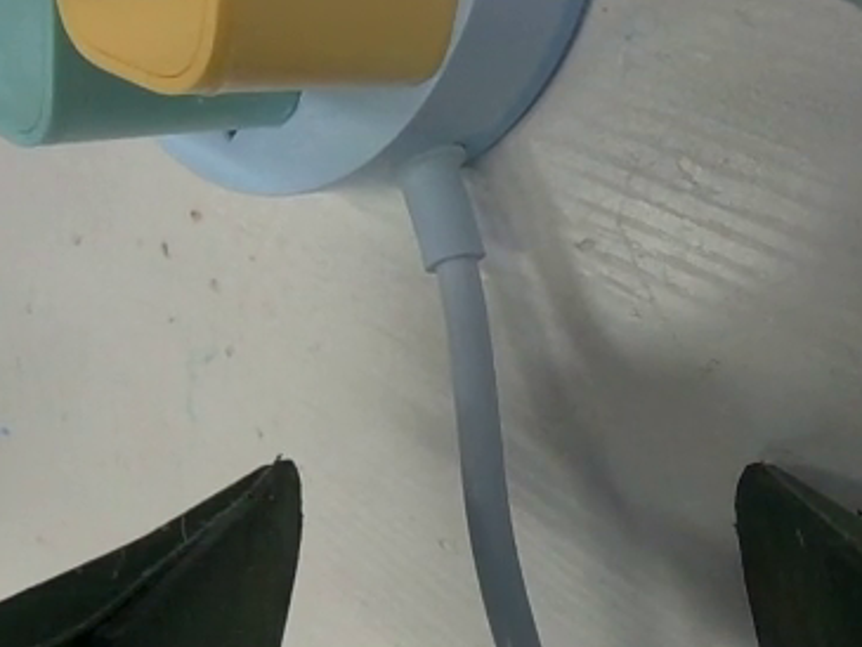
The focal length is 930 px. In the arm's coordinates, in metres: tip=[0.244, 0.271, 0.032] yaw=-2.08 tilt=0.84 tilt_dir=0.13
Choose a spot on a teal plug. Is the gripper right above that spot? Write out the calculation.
Teal plug: pixel (17, 76)
Going straight down, the gripper lands at: (589, 451)
Gap right in the picture ≈ -0.040 m
Gap up in the picture ≈ 0.062 m
Picture right, in the arm's axes = (cos(yaw), sin(yaw)) = (cos(-2.08), sin(-2.08)) = (-0.487, -0.873)
Picture up, in the arm's axes = (-sin(yaw), cos(yaw)) = (0.873, -0.487)
Move = gap right × picture right + gap up × picture up = -0.040 × (-0.487, -0.873) + 0.062 × (0.873, -0.487) = (0.074, 0.005) m
Target = tip + move = (0.244, 0.271) + (0.074, 0.005) = (0.318, 0.276) m
Distance to move = √(0.074² + 0.005²) = 0.074 m
Lined up (within 0.02 m)? 0.074 ≥ 0.02, so no
